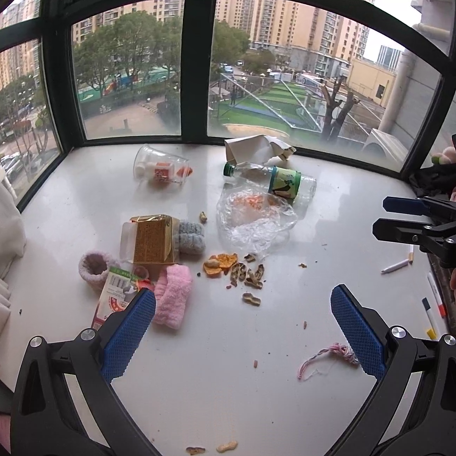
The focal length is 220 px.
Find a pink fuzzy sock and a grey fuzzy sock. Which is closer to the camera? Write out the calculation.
Pink fuzzy sock: pixel (173, 287), depth ≈ 29.2 cm
Grey fuzzy sock: pixel (190, 236), depth ≈ 36.8 cm
Comparison: 29.2 < 36.8
Closer to the camera: pink fuzzy sock
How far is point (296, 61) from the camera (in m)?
0.453
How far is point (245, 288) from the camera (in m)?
0.356
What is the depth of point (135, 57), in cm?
42.2
